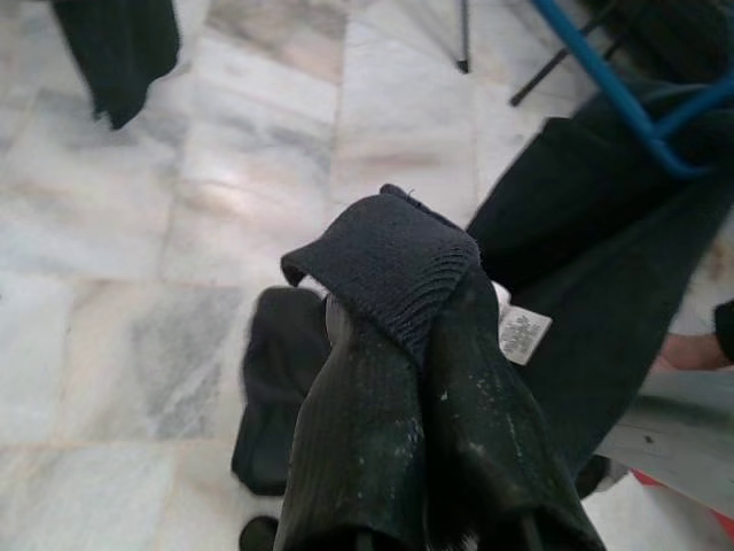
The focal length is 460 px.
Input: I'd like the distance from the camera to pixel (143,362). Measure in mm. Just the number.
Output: 713
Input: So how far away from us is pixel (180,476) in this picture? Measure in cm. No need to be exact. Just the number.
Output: 67
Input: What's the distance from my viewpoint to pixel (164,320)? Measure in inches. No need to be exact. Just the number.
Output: 29
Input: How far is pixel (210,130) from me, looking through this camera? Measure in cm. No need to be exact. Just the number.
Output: 90
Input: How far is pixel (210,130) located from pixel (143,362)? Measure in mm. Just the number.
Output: 465
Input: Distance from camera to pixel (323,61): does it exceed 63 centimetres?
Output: Yes
